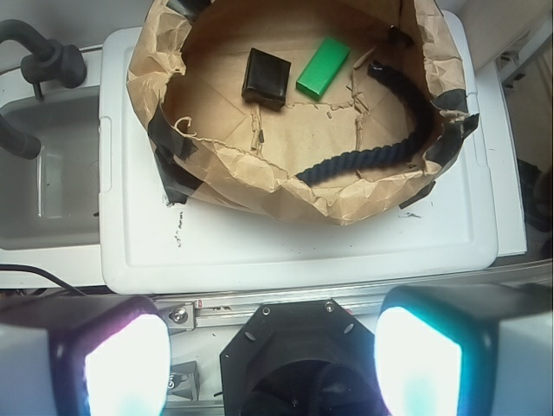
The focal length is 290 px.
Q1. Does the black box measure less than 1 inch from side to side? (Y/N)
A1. N

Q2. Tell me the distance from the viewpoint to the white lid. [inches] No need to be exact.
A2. 11 inches

